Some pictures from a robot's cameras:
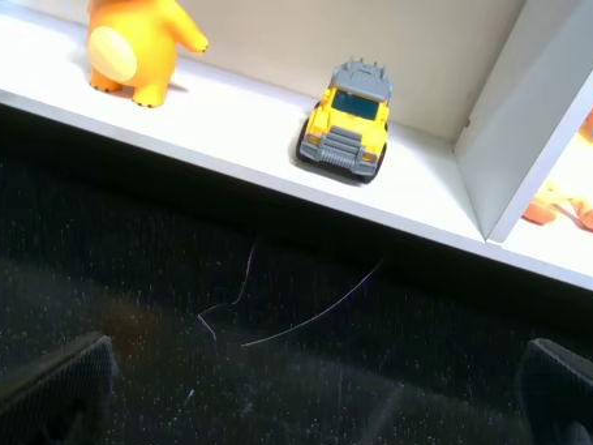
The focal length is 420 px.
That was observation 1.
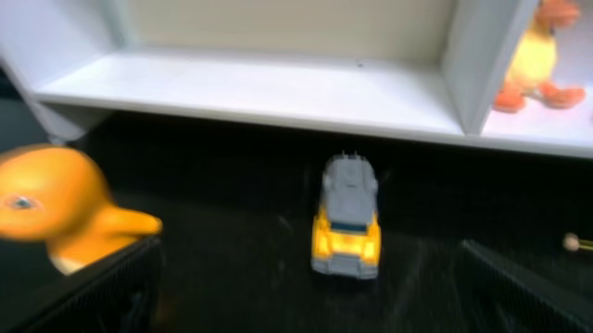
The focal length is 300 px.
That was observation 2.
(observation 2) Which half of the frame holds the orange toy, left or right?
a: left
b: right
a
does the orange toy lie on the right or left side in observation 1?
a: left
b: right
a
